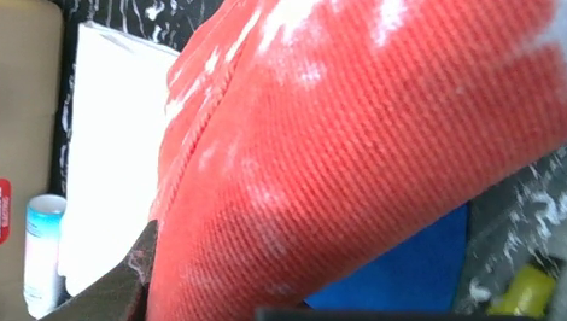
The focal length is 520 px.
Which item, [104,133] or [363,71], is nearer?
[363,71]

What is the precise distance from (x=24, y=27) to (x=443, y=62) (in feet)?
1.51

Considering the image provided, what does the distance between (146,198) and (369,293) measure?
19.8 centimetres

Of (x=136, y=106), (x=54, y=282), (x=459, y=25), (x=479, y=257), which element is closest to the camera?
(x=459, y=25)

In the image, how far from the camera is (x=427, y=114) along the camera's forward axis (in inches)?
2.71

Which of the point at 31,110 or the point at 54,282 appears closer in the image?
the point at 31,110

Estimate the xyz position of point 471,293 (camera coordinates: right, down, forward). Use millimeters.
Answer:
(96, 69, 281)

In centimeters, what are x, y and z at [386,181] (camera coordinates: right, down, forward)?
(1.3, 0.3, 7.1)

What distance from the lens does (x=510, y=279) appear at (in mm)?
268

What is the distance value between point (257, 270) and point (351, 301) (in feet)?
0.81

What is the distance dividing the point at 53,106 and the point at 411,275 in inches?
15.06

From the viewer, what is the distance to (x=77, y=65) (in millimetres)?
448

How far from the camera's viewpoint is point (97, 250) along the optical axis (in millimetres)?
470

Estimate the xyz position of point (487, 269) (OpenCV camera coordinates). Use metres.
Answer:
(0.102, 0.055, 0.274)

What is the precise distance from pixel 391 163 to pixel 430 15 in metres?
0.02

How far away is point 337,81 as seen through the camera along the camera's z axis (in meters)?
0.07

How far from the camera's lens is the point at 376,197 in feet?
0.23

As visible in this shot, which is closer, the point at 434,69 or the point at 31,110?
the point at 434,69

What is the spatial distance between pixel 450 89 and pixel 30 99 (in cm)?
48.5

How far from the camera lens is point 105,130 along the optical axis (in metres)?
0.44

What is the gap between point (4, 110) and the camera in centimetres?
45.5

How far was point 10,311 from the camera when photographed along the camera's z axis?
545mm

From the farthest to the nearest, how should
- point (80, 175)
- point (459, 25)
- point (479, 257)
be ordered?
point (80, 175), point (479, 257), point (459, 25)
